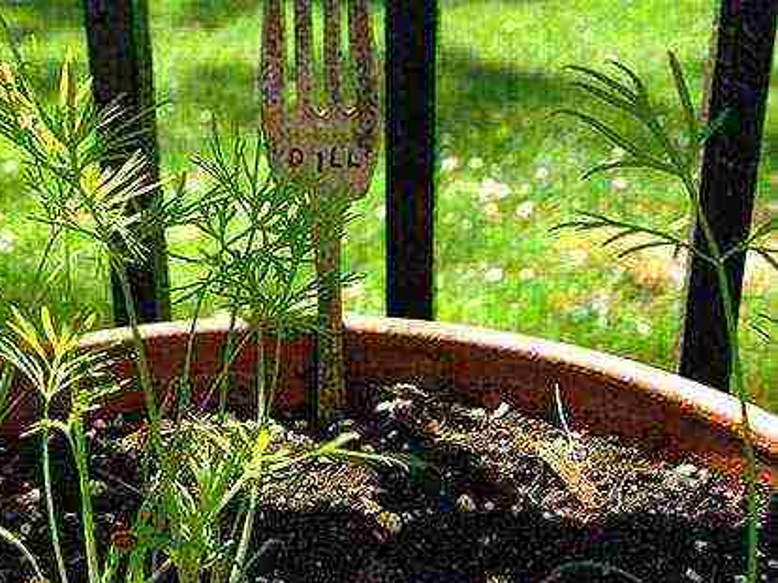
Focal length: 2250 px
Pick the farther one: the fork handle located at (329, 320) or the young sprout located at (217, 442). The fork handle.
I need the actual distance from the young sprout located at (217, 442) to the fork handle located at (329, 320), not the on-screen one. About 11.5 cm.
